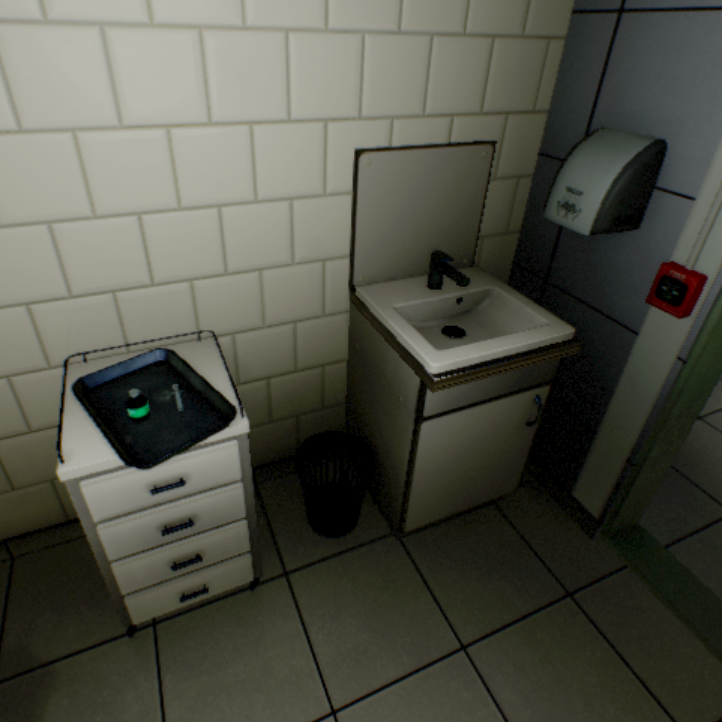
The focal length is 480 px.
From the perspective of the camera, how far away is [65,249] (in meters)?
1.41

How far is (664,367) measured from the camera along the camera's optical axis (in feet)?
5.61

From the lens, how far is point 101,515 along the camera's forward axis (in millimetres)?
1360

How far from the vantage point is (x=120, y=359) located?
1.63m

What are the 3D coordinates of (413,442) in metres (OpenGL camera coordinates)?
(0.18, -0.28, -1.74)

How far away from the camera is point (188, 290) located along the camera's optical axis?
1654 millimetres

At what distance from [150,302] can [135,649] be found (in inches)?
47.8

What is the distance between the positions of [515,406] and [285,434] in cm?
103

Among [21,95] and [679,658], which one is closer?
[21,95]

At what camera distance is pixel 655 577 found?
2042mm

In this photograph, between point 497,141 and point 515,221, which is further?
point 515,221

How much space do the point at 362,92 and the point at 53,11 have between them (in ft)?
2.88

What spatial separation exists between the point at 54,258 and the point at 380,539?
1.64 m

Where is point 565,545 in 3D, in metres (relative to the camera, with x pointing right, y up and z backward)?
(0.87, -0.79, -2.16)

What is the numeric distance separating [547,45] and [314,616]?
2279mm

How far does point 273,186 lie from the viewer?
158 cm

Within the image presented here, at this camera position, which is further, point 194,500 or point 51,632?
point 51,632

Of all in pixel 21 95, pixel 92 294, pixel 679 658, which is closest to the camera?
pixel 21 95

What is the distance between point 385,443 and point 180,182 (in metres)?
1.22

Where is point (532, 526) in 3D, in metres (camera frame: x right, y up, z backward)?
(0.76, -0.73, -2.23)

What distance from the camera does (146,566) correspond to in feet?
5.10

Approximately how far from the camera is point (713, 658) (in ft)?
6.02

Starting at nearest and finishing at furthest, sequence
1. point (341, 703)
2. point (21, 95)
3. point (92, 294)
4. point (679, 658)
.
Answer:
point (21, 95)
point (92, 294)
point (341, 703)
point (679, 658)
